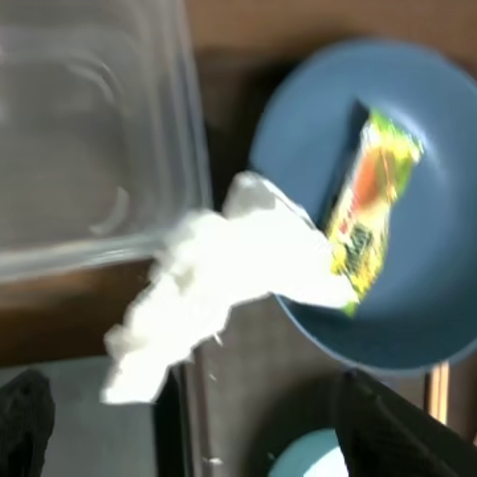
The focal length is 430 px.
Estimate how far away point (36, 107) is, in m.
0.251
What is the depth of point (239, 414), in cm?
27.4
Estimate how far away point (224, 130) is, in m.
0.284
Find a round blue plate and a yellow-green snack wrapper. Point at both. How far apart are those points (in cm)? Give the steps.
Round blue plate: at (432, 305), depth ≈ 29.3 cm
Yellow-green snack wrapper: at (391, 150), depth ≈ 29.0 cm
Difference across the image ≈ 11.0 cm
Depth difference = 29.3 − 29.0 = 0.3 cm
Straight-line distance = √(difference across the image² + depth difference²) = √(11.0² + 0.3²) = 11.0 cm
